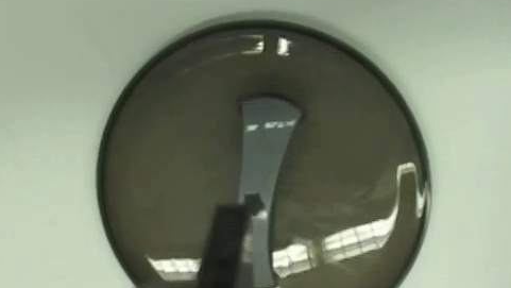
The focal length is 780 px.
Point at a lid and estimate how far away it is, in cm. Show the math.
Position in the image: (258, 119)
Endpoints: (114, 111), (421, 236)
Apparent span = √((421 - 114)² + (236 - 111)²) = 331 px
True span ≈ 11.2 cm
Depth = focal length × true span / apparent span = 780 × 11.2 / 331 = 26.4 cm
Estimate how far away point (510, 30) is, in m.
0.249
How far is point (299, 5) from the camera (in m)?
0.254
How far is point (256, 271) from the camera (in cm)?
26.4
